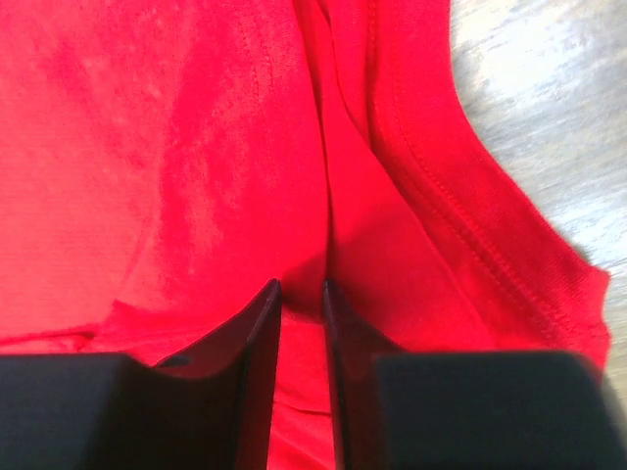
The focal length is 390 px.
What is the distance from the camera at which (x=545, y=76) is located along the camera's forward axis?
4.78 inches

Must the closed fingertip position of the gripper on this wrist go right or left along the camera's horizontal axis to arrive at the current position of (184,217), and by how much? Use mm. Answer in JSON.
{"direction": "left", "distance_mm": 51}

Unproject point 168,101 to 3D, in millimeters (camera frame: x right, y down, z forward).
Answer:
(-60, -55, 154)

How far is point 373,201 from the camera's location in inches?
5.57

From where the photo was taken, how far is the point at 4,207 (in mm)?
203

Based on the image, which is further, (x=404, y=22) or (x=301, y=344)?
(x=301, y=344)

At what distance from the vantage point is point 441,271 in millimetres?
144

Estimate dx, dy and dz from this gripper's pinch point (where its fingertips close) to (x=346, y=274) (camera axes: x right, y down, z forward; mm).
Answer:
(18, -5, 4)

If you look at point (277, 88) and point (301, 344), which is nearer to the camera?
point (277, 88)

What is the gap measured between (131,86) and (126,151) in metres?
0.028

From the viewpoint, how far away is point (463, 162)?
5.24 inches

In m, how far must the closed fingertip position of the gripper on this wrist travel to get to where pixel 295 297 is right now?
0.015

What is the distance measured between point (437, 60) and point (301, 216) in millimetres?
72

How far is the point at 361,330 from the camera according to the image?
0.094 m

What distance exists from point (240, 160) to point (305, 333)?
0.257 ft

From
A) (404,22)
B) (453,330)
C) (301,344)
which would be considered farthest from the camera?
(301,344)

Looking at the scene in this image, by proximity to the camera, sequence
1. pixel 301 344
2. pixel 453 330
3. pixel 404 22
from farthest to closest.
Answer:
pixel 301 344
pixel 453 330
pixel 404 22

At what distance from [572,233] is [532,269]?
18 millimetres

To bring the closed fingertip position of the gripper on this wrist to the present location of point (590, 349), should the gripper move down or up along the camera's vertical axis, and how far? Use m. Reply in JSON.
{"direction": "down", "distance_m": 0.021}

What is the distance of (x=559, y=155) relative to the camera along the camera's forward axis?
0.127 meters

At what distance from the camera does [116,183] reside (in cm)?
17.8

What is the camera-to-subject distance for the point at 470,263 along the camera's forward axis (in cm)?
14.2

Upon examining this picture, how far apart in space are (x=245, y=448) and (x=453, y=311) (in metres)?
0.102

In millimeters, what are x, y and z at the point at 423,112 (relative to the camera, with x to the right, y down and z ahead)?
(37, -43, 131)

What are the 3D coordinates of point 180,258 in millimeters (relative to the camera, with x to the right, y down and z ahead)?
(-61, 9, 172)

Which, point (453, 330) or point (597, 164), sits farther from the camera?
point (453, 330)

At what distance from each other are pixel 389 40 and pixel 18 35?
0.529 feet
